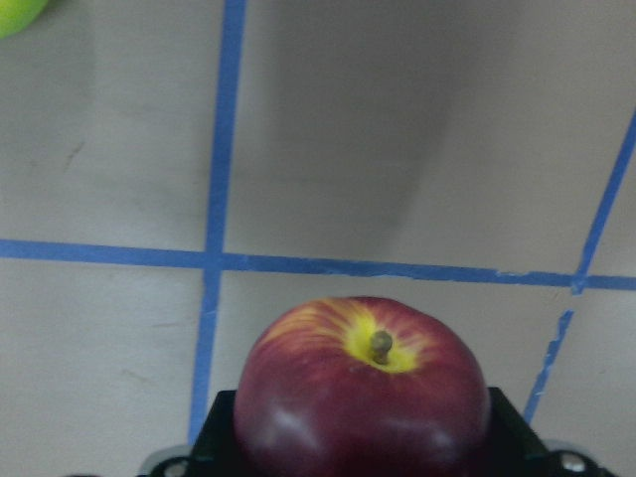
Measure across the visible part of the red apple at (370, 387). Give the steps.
Real size ≈ 7.6 cm
Edges: (238, 387), (486, 387)
Apparent size = 486 - 238 = 248 px
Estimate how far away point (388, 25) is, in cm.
22.8
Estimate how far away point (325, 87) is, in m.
0.233
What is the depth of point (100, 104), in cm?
21.6
